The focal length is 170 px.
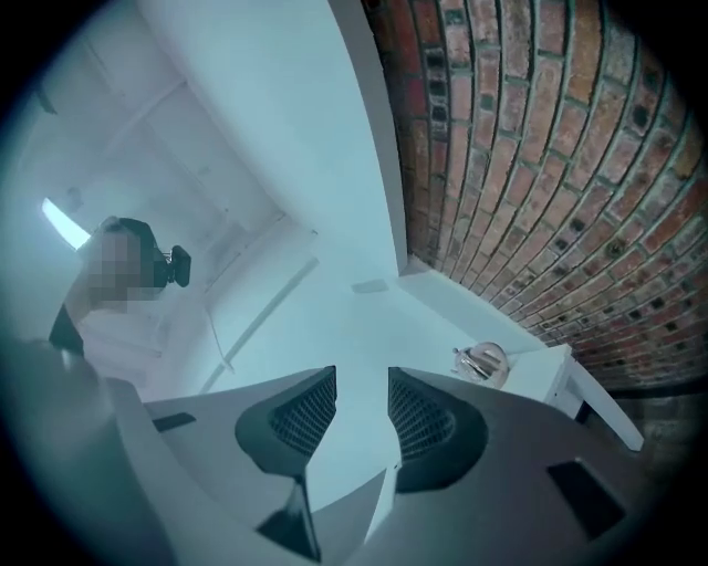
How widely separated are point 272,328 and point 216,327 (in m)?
0.754

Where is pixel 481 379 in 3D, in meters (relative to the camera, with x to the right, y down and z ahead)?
(0.469, 0.355, 0.473)

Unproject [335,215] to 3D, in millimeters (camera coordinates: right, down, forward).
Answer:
(-106, -383, 879)

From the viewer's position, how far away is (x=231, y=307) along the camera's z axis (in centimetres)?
140.2

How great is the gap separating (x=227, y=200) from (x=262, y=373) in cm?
168.3

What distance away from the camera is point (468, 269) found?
64.9 cm

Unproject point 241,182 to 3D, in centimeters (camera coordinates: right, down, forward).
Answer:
(-115.6, -103.4, 134.8)

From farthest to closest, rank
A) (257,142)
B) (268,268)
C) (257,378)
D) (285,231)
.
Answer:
(285,231)
(268,268)
(257,378)
(257,142)

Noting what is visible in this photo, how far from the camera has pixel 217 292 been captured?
1593 mm

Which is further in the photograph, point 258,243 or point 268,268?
point 258,243

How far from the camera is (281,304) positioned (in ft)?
4.309

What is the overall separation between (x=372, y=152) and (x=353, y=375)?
1.050 metres

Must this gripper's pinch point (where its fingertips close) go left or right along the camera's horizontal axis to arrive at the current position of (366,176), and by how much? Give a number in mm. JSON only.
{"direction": "right", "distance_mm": 44}

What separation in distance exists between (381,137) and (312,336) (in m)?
1.127

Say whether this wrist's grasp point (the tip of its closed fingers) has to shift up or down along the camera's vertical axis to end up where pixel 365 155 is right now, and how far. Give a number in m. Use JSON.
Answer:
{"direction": "up", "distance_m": 0.411}

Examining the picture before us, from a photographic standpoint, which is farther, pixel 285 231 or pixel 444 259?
pixel 285 231

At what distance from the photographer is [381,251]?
0.839m

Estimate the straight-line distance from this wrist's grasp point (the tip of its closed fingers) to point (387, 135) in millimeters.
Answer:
520

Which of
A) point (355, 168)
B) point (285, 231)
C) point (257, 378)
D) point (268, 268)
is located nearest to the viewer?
point (355, 168)

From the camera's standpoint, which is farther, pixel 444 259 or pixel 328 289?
pixel 328 289

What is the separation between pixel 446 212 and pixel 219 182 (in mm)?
1920

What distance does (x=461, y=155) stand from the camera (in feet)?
1.067

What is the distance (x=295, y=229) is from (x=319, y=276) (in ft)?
2.171

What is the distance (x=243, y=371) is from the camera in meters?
1.128

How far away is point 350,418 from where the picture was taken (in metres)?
0.801

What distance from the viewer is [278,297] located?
130.4cm

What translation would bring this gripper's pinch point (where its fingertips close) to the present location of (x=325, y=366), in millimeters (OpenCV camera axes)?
(-178, 476, 880)
